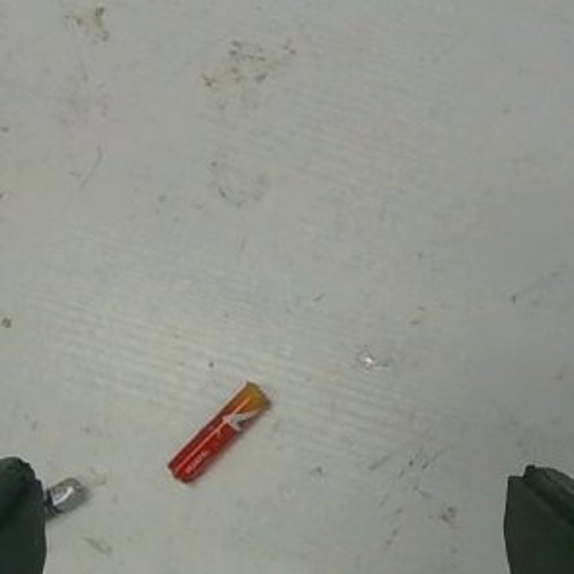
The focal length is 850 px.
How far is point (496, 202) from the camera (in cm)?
31.7
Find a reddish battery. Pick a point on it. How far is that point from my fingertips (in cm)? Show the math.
Where the fingertips would meet: pixel (273, 477), depth ≈ 14.9 cm
Reddish battery: pixel (246, 405), depth ≈ 30.3 cm
Ahead = object depth - fingertip depth = 30.3 - 14.9 = 15.4 cm
Right of the fingertips ≈ -1.3 cm
Down from the fingertips ≈ -0.7 cm
Total distance = √(ahead² + right² + down²) = √(15.4² + (-1.3)² + (-0.7)²) = 15.5 cm
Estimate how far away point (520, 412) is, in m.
0.303
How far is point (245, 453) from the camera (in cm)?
30.9
